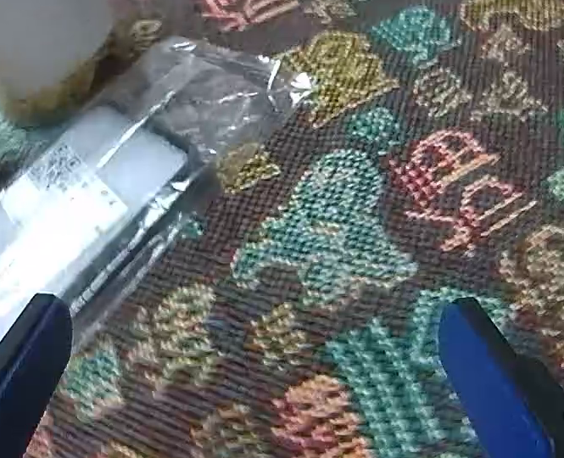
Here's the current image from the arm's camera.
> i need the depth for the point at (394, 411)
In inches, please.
5.7 in
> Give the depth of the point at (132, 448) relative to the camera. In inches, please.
6.0 in
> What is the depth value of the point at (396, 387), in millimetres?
148 mm
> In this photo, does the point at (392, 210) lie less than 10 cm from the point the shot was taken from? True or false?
false
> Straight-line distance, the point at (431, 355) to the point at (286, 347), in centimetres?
4.5 cm
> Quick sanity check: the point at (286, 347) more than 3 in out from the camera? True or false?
true
